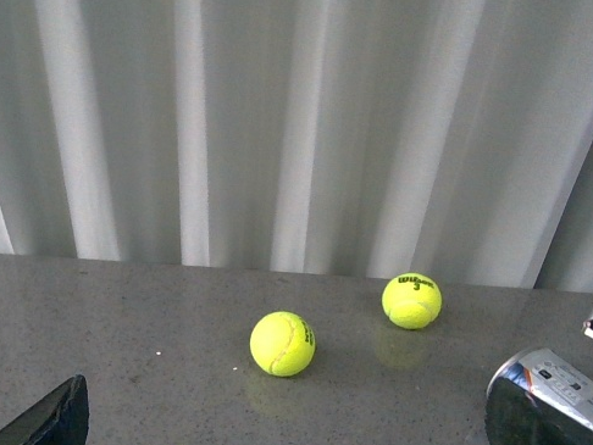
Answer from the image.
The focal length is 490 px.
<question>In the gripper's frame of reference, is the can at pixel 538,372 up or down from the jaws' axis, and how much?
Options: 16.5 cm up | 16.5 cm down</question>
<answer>16.5 cm down</answer>
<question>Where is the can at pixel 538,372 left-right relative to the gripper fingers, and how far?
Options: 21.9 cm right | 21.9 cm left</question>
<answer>21.9 cm right</answer>
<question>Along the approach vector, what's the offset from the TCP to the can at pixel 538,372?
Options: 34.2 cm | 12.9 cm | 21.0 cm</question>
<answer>21.0 cm</answer>
